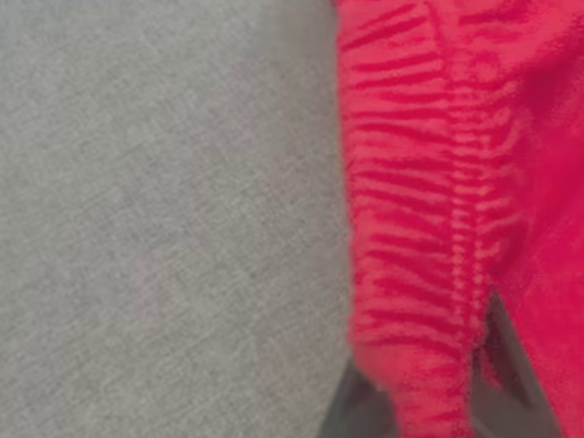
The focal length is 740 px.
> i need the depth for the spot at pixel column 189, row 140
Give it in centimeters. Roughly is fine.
Around 21 cm.
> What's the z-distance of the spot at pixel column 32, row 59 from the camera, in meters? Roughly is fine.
Roughly 0.24 m from the viewpoint.
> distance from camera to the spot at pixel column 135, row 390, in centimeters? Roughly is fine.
That's 17 cm.
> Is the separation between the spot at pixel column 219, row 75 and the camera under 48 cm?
yes
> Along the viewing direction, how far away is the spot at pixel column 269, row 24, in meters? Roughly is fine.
Roughly 0.23 m from the viewpoint.
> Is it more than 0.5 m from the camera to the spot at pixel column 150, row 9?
no
